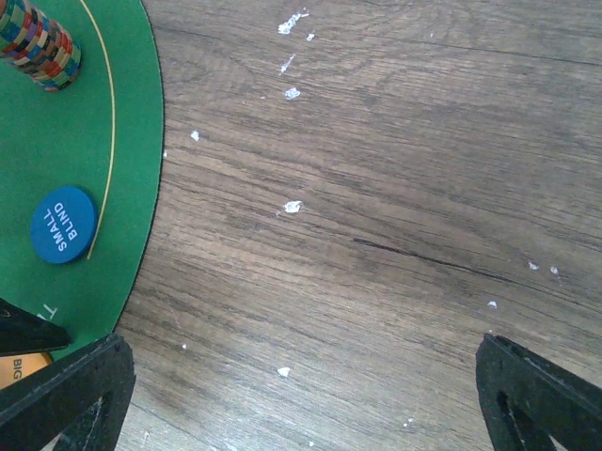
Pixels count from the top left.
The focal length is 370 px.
Q1. Which of the two, the spot at pixel (344,252) or the spot at pixel (259,63), is further from the camera?
A1. The spot at pixel (259,63)

Q2. I want to know how far the blue SMALL BLIND button located at (63,225) is from the camera.
A2. About 22.8 cm

Q3. What's the range from the camera to the spot at pixel (459,213)?
A3. About 17.7 cm

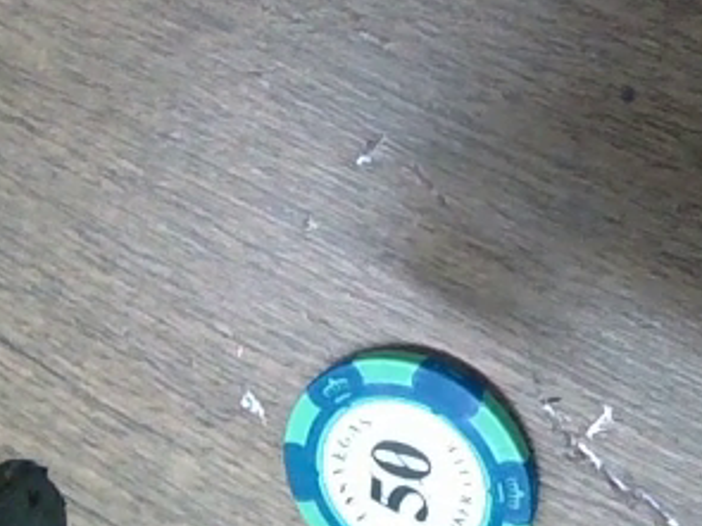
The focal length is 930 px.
Q4. Which of the two, the counter located at (672,44) or the spot at pixel (174,46), is further from the camera?
A4. The spot at pixel (174,46)

Q5. I want to know how far the spot at pixel (665,503) is from the camera.
A5. About 12.8 cm

Q6. What's the range from the camera to the spot at pixel (484,143)?
A6. About 12.3 cm

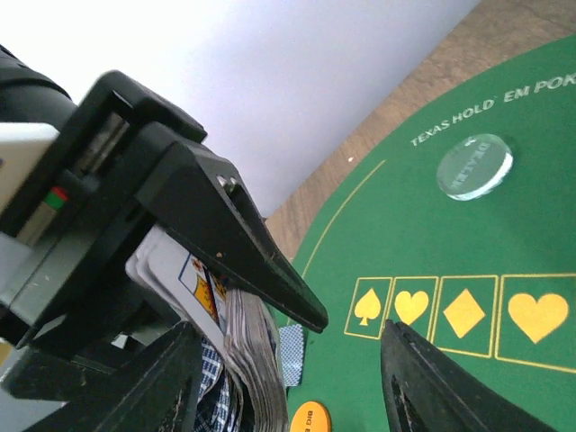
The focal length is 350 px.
Q7. Which of the two, the spot at pixel (517,162) or the spot at pixel (269,109), is further from the camera?
A7. The spot at pixel (269,109)

Q8. I want to know how far the spot at pixel (492,340) is from the camera.
A8. About 22.3 cm

Q9. What's the range from the camera to the spot at pixel (147,174)?
A9. About 9.7 cm

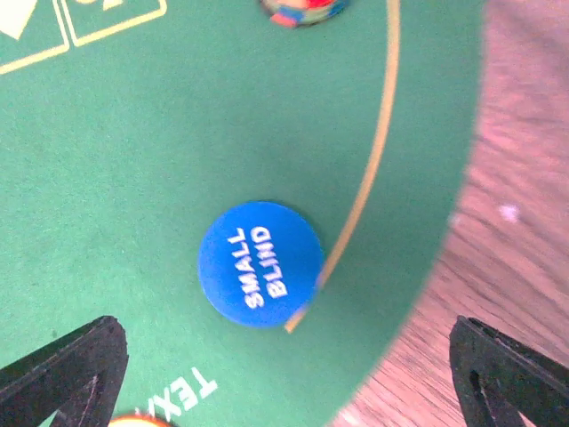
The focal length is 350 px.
Q10. I want to know how far the blue small-blind chip located at (260,263) is from the camera.
A10. About 13.8 cm

Q11. What's the range from the camera to the spot at pixel (251,62)?
A11. About 14.8 cm

